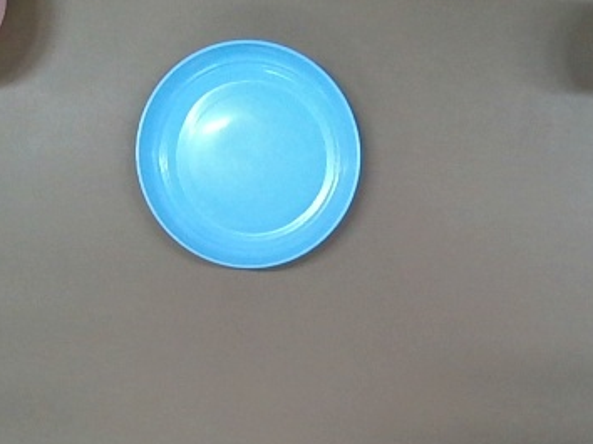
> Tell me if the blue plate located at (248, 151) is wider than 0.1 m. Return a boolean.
true
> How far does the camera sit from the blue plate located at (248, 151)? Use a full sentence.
Measured from the camera, the blue plate located at (248, 151) is 0.588 m away.
